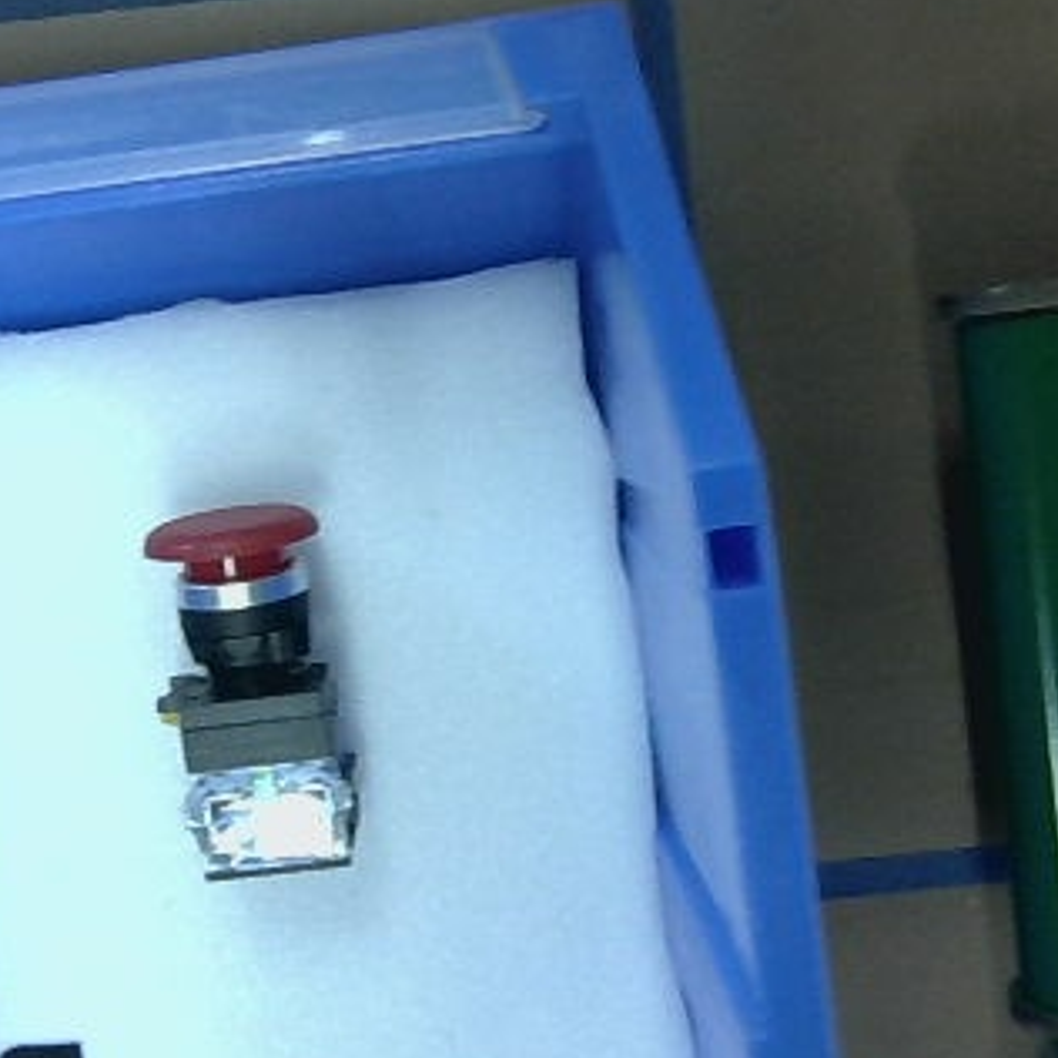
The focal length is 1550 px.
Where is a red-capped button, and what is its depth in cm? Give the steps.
Location: (225, 544)
Opposite edges: (145, 554), (315, 535)
Size in the image = √((315 − 145)² + (554 − 535)²) = 171 px
Real size ≈ 3.6 cm
Distance from the camera = focal length × real size ÷ size in the image = 1550 × 3.6 ÷ 171 = 32.6 cm
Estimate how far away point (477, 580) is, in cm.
36.0
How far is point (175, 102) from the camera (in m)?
0.326
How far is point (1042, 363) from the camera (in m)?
0.316
